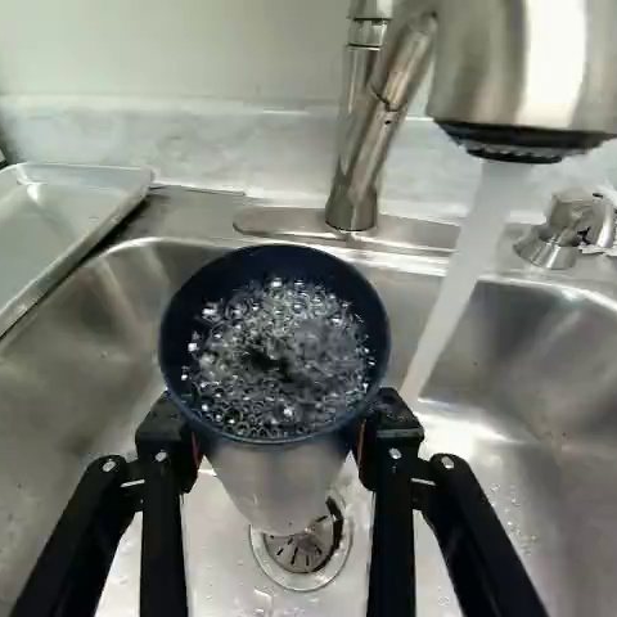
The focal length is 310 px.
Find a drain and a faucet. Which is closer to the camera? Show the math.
Drain: pixel (302, 562), depth ≈ 32.4 cm
Faucet: pixel (541, 80), depth ≈ 7.1 cm
Depths: 7.1 < 32.4
Closer to the camera: faucet
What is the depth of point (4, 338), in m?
0.257
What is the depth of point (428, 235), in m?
0.320
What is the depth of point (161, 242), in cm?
34.7
